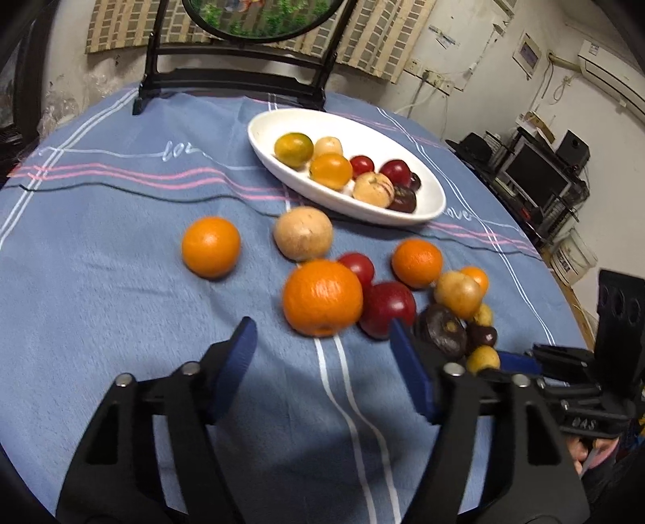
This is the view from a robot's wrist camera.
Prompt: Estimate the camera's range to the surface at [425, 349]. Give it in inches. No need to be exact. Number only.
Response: 3

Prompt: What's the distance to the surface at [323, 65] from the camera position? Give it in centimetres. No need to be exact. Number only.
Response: 38

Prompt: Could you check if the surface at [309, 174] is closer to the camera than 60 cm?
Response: Yes.

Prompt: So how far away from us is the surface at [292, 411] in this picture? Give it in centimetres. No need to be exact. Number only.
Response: 11

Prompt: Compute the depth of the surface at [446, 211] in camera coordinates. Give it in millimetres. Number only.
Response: 329

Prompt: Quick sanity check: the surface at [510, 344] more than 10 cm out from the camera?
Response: Yes.

